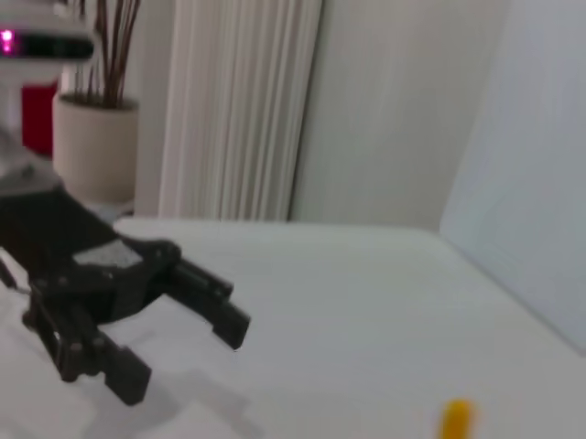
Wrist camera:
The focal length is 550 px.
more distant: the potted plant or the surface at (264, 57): The potted plant.
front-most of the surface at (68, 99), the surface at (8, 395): The surface at (8, 395).
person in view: No.
